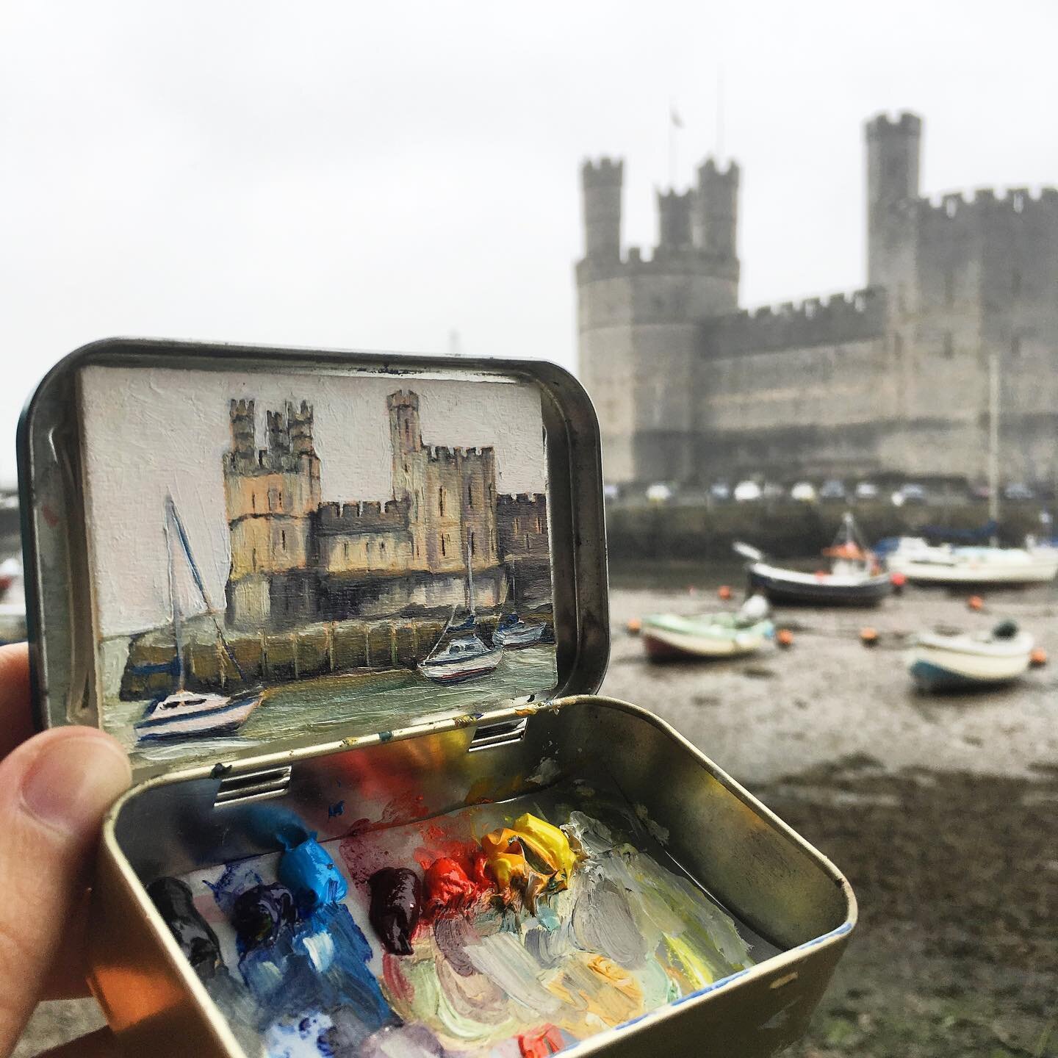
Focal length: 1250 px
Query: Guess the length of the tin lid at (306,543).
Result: 9.2cm
